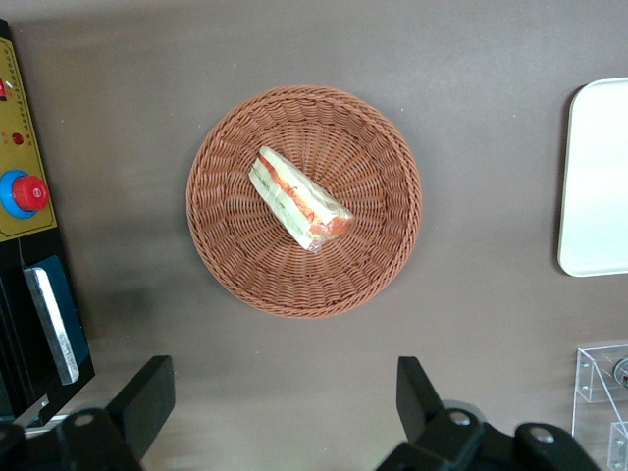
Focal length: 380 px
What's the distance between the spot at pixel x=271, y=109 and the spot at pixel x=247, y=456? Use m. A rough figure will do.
0.56 metres
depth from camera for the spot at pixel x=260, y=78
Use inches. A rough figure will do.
19 inches
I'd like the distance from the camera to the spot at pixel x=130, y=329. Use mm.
575 millimetres
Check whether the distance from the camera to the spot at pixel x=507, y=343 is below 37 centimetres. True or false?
False
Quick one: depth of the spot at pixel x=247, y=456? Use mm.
637 millimetres
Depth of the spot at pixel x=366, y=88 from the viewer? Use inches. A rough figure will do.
19 inches
